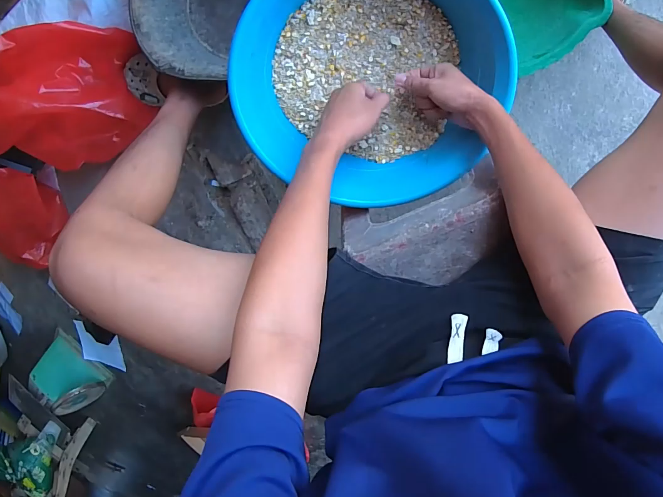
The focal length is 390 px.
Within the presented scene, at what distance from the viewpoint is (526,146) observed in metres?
0.372

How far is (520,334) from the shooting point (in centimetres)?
34.2

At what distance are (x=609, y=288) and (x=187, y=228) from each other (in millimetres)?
979

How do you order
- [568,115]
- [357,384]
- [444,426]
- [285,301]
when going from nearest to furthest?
1. [444,426]
2. [285,301]
3. [357,384]
4. [568,115]

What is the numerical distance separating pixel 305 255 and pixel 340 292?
2.83 inches

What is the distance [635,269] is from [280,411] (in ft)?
1.193

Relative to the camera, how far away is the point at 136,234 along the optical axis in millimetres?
390

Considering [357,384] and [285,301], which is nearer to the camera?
[285,301]

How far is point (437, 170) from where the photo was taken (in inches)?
21.12

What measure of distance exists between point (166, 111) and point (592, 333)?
2.190 feet

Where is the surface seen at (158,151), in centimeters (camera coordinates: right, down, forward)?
(-25.8, -14.2, 51.3)

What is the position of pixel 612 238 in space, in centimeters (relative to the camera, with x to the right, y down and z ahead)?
(27.9, -1.5, 31.2)

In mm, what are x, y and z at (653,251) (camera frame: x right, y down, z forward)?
(319, -3, 287)

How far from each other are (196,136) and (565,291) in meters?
0.822

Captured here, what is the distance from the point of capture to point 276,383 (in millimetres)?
287

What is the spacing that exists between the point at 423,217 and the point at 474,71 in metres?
0.255

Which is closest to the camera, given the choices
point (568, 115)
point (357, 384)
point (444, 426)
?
point (444, 426)

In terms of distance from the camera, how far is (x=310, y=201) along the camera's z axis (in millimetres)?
406

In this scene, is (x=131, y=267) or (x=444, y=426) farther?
(x=131, y=267)

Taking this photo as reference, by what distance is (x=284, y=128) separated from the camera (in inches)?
23.03

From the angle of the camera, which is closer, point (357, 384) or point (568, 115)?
point (357, 384)

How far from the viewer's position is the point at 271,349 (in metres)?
0.307

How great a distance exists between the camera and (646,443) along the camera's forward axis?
144mm
